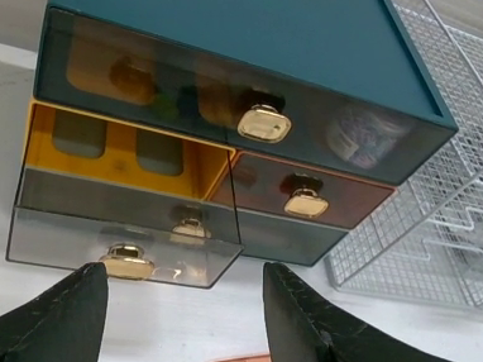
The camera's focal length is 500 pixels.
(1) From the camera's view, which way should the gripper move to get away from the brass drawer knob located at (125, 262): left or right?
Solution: right
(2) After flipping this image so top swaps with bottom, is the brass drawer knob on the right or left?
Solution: left
